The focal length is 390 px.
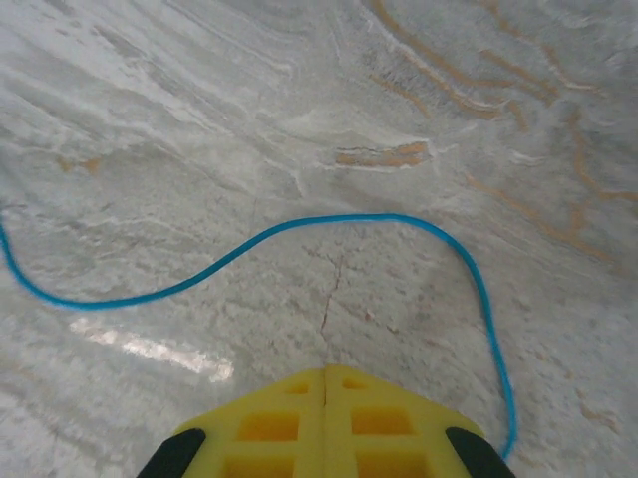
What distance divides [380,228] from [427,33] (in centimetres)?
5.1

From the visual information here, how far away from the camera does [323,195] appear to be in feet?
0.335

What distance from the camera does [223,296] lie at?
4.13 inches

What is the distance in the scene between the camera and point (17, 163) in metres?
0.104

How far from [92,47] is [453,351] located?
12.5 cm

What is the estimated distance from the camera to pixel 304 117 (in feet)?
0.330

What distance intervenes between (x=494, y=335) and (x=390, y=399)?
0.147 ft

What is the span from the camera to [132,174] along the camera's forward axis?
0.103 meters

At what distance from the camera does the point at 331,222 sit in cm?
10.2

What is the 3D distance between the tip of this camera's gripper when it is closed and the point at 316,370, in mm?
8

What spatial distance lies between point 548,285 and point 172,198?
102 mm

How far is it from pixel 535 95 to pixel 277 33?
0.068 metres

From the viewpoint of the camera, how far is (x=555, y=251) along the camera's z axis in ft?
0.331

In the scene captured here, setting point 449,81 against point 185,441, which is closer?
point 185,441

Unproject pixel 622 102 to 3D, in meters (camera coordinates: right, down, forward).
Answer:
(0.077, -0.035, 0.098)

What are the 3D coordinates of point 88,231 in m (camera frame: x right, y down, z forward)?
(-0.063, -0.002, 0.105)

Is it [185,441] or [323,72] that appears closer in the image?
[185,441]

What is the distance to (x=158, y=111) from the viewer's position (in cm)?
10.2

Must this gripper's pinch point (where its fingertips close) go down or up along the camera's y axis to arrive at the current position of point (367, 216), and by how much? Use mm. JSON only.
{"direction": "up", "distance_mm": 41}

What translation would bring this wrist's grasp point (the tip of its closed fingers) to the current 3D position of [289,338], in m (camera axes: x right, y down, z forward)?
(-0.009, -0.009, 0.012)

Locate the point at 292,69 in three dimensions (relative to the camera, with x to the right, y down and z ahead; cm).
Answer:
(-0.7, -4.4, 10.0)

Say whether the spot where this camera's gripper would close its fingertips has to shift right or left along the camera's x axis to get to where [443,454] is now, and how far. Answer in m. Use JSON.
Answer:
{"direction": "right", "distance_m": 0.017}

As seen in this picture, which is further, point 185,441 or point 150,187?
point 150,187

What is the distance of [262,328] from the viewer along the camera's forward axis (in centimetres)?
10.5

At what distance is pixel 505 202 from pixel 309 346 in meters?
0.064
